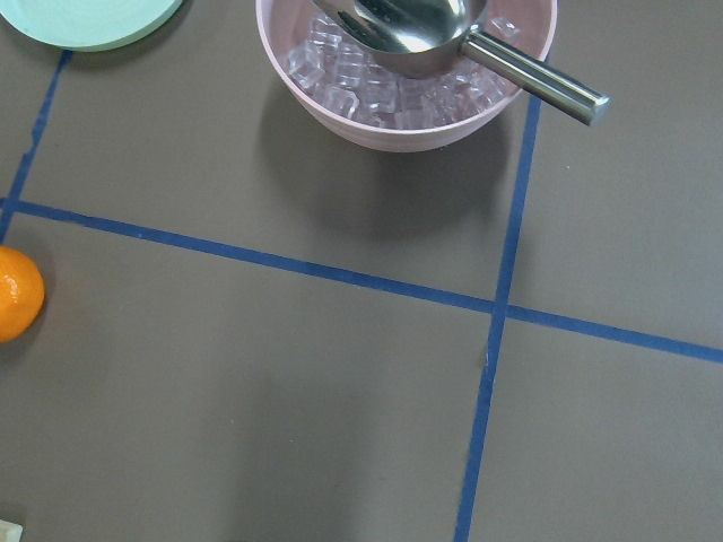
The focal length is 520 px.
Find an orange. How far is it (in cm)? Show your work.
Location: (20, 281)
Opposite edges: (22, 253), (22, 332)
Apparent size = 332 - 253 = 79 px
True size ≈ 5.9 cm
Distance from the camera = focal length × true size / apparent size = 520 × 5.9 / 79 = 38.8 cm
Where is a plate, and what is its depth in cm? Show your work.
Location: (79, 25)
Opposite edges: (11, 25), (160, 25)
Apparent size = 160 - 11 = 149 px
True size ≈ 12.7 cm
Distance from the camera = focal length × true size / apparent size = 520 × 12.7 / 149 = 44.3 cm
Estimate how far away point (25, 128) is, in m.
0.44
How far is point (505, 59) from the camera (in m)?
0.32
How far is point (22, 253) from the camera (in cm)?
39.7
